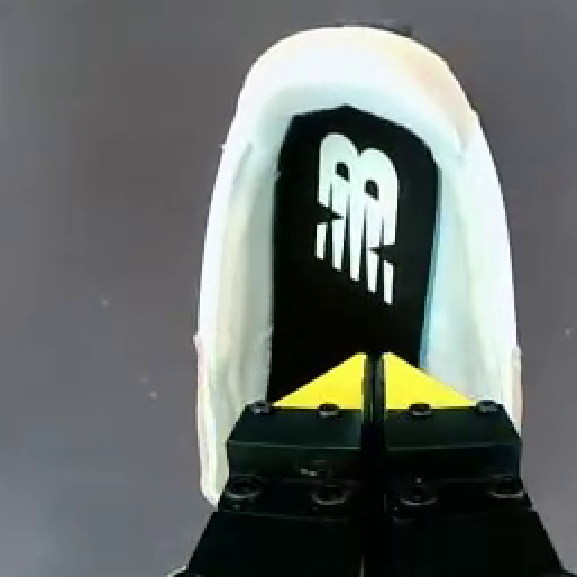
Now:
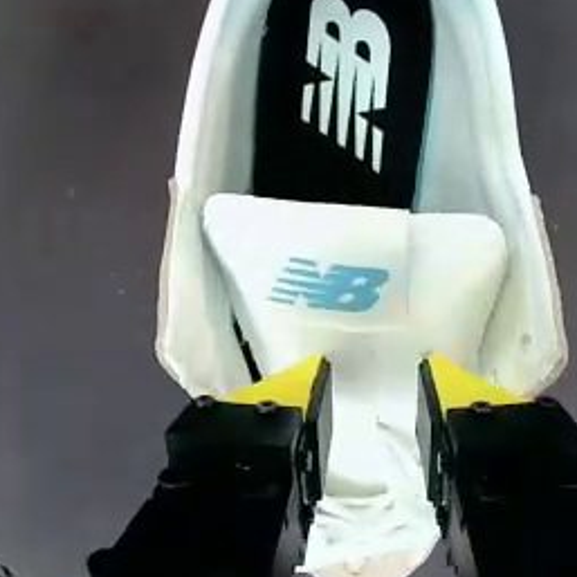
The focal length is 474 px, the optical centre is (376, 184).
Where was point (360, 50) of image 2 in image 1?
[369, 189]
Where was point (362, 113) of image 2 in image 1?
[373, 248]
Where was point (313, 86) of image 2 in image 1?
[325, 225]
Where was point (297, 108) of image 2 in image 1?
[311, 247]
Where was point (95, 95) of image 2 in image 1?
[121, 205]
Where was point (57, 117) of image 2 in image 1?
[86, 224]
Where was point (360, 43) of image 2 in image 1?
[369, 182]
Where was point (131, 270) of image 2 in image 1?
[161, 370]
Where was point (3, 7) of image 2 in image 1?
[29, 111]
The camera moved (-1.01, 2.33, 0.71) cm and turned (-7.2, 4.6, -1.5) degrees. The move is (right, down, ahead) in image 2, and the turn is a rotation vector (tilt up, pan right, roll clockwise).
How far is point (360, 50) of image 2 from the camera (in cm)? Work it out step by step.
In image 1: (369, 189)
Lens distortion: small
Without the rotation = (369, 189) rotated by (7.2, -4.6, 1.5) degrees = (331, 128)
Disparity in y = 128 − 50 = 78 px
Pixels from centre = 128 − 184 = -56 px
Depth = (focal length × move down − pixels from centre × move ahead) ÷ disparity = (474 × 2.33 − (-56) × 0.71) ÷ 78 = (1104.42 − (-39.76)) ÷ 78 = 1144.18 ÷ 78 = 14.7 cm
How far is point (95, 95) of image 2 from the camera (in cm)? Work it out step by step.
In image 1: (121, 205)
Lens distortion: too large to triangulate
Depth by eye ≈ 19.3 cm
